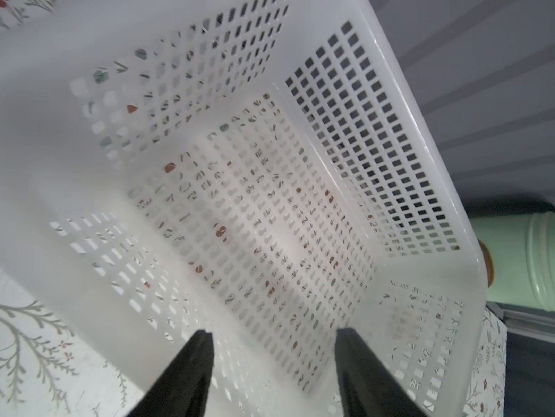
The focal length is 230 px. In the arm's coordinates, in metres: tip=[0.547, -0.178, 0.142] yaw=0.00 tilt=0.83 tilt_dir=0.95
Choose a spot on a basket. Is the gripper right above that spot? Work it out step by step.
Basket: pixel (408, 108)
Spot straight below the gripper: (195, 295)
Error right in the picture ≈ 0.144 m
Error up in the picture ≈ 0.146 m
Picture right, in the arm's axes = (cos(yaw), sin(yaw)) = (cos(0.00), sin(0.00)) = (1.000, 0.000)
Picture up, in the arm's axes = (-sin(yaw), cos(yaw)) = (0.000, 1.000)
Move = error right × picture right + error up × picture up = 0.144 × (1.000, 0.000) + 0.146 × (0.000, 1.000) = (0.144, 0.146) m
New position = tip + move = (0.547, -0.178) + (0.144, 0.146) = (0.691, -0.032) m
Distance to move = √(0.144² + 0.146²) = 0.205 m
Lined up (within 0.02 m)? 0.205 ≥ 0.02, so no
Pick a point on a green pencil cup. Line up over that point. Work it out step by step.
Green pencil cup: pixel (529, 263)
Spot straight below the gripper: (195, 295)
Error right in the picture ≈ 0.305 m
Error up in the picture ≈ 0.021 m
Picture right, in the arm's axes = (cos(yaw), sin(yaw)) = (cos(0.00), sin(0.00)) = (1.000, 0.000)
Picture up, in the arm's axes = (-sin(yaw), cos(yaw)) = (0.000, 1.000)
Move = error right × picture right + error up × picture up = 0.305 × (1.000, 0.000) + 0.021 × (0.000, 1.000) = (0.305, 0.021) m
New position = tip + move = (0.547, -0.178) + (0.305, 0.021) = (0.852, -0.157) m
Distance to move = √(0.305² + 0.021²) = 0.306 m
Lined up to begin with (within 0.02 m)? 0.306 ≥ 0.02, so no
